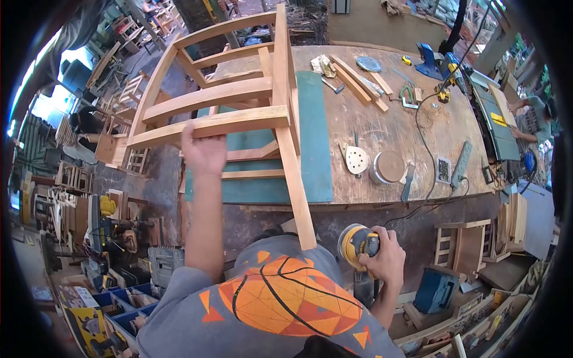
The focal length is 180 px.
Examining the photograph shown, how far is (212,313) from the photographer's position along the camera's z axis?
0.161 metres

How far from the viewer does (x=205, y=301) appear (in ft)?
0.586

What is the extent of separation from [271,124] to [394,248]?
15.00 inches

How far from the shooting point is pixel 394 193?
0.704 m

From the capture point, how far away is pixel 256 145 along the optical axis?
805 millimetres

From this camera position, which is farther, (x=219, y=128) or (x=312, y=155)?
(x=312, y=155)

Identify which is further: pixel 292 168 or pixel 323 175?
pixel 323 175

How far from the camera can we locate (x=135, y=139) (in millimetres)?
347

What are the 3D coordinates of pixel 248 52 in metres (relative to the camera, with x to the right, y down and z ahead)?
(-0.136, -0.438, 0.539)

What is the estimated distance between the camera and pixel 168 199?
187.0cm

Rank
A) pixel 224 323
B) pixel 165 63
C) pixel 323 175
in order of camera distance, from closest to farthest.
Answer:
1. pixel 224 323
2. pixel 165 63
3. pixel 323 175

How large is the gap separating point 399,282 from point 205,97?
1.935 feet

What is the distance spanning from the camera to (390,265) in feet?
1.040

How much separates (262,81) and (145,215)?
246.0cm

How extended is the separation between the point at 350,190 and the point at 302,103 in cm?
44.8

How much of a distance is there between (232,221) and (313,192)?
4.200ft

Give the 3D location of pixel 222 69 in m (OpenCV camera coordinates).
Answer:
(-0.414, -0.689, 0.994)

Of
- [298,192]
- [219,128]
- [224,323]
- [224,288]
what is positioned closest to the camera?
[224,323]

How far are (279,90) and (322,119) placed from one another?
494 millimetres

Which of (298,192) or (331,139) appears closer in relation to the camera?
(298,192)

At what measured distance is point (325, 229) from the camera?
5.087 ft

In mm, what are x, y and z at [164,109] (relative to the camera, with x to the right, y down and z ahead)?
(-302, -164, 360)

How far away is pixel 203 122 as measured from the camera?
0.315m
